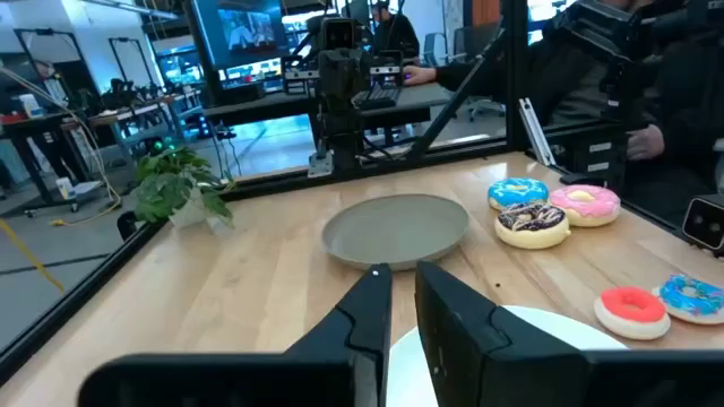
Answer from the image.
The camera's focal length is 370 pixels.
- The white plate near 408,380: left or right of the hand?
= right
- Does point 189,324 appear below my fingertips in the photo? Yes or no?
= Yes
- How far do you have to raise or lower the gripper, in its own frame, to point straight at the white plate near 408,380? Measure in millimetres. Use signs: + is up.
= -160
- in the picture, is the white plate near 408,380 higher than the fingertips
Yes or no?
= No
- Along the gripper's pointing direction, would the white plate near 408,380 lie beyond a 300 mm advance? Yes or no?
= No
